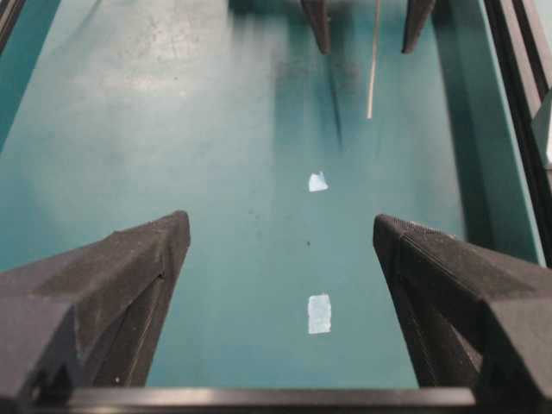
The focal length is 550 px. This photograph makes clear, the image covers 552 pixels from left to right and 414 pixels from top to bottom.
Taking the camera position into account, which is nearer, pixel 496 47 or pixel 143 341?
pixel 143 341

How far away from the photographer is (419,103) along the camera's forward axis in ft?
1.046

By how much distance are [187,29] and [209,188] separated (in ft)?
0.413

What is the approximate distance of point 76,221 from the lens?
282 millimetres

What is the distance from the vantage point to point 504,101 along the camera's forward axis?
316mm

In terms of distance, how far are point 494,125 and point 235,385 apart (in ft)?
0.658

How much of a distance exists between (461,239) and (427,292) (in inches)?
6.47

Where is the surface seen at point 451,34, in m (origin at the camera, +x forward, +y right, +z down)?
(0.349, 0.118, -0.114)

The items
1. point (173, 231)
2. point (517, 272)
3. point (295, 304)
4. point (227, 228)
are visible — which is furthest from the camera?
point (227, 228)

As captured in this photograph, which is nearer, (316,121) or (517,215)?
(517,215)

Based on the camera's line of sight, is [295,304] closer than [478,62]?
Yes

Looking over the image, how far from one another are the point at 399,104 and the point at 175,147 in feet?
0.428

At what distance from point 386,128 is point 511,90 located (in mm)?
67

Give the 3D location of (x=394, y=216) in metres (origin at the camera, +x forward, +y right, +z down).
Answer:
(0.279, 0.065, 0.001)

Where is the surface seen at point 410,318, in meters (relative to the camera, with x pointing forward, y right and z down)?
(0.137, 0.036, 0.026)

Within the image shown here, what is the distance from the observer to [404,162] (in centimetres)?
29.6

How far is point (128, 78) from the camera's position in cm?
33.3

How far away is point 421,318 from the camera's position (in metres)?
0.136

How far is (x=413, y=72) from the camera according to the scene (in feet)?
1.089

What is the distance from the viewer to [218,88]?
32.7 centimetres

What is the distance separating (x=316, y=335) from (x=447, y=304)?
14.5 centimetres

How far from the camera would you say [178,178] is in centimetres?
29.4

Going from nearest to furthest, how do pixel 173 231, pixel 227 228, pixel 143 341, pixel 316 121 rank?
pixel 143 341 → pixel 173 231 → pixel 227 228 → pixel 316 121
